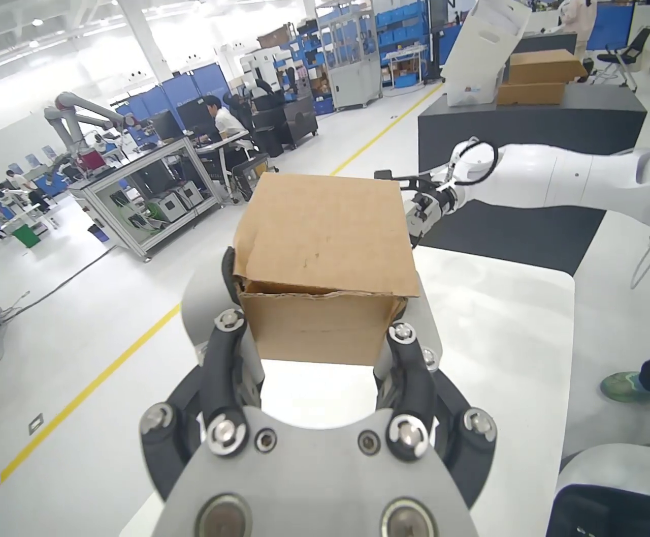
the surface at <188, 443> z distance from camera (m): 0.071
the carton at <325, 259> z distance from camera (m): 0.102
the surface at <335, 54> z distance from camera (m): 5.268
